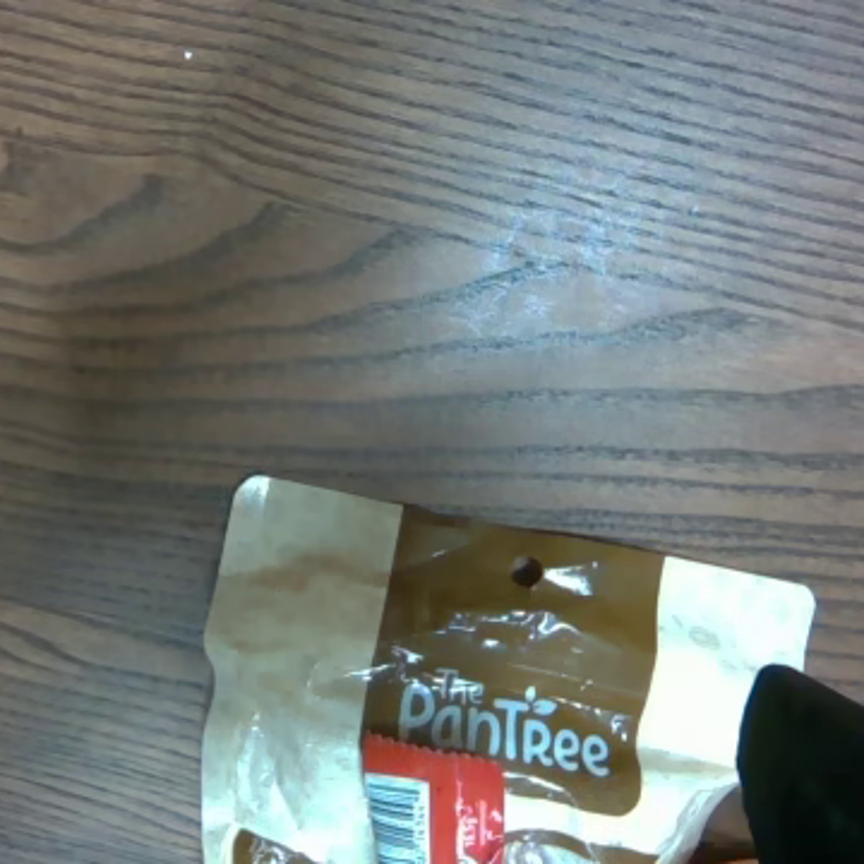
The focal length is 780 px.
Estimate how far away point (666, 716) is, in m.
0.195
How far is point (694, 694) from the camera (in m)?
0.196
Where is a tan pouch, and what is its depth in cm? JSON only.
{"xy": [550, 651], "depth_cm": 19.4}
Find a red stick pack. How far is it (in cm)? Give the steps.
Pixel: (435, 790)
Edges: (368, 799), (502, 799)
Apparent size = 502 - 368 = 134 px
True size ≈ 3.2 cm
Depth = focal length * true size / apparent size = 780 * 3.2 / 134 = 18.6 cm
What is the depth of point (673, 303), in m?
0.190
